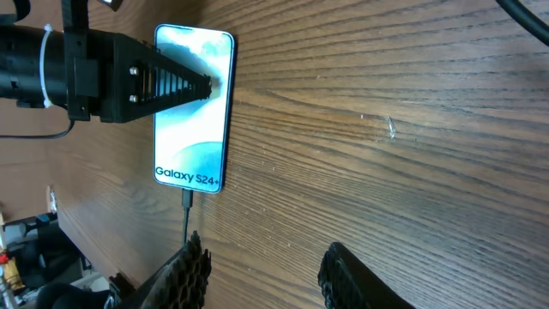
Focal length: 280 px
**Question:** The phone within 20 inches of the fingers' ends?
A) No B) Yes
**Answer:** B

